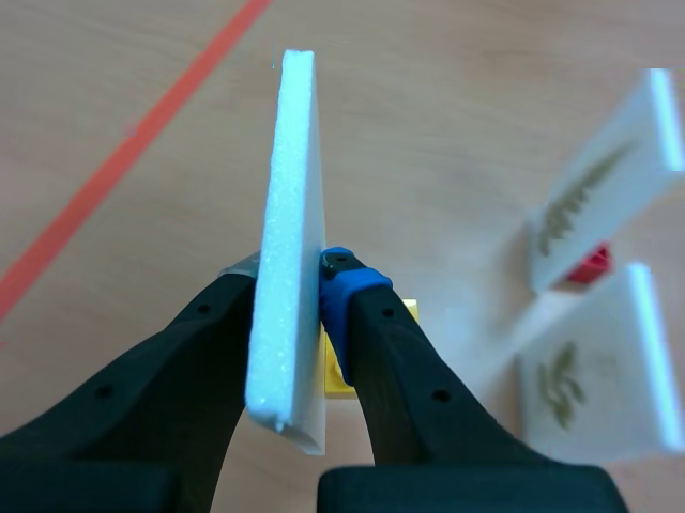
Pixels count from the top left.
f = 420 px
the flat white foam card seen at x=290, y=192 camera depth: 8.2 cm
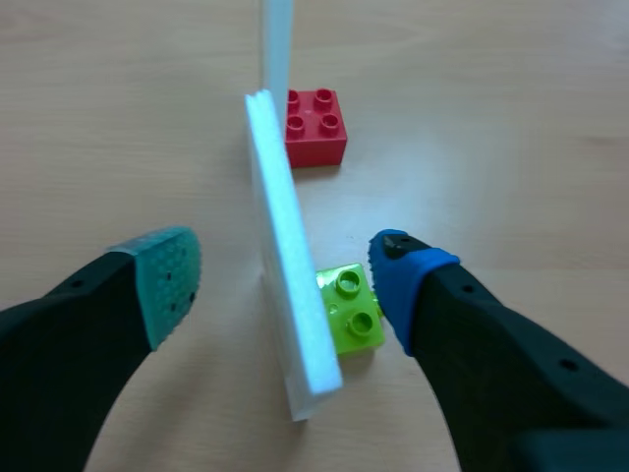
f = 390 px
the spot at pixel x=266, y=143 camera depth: 8.4 cm
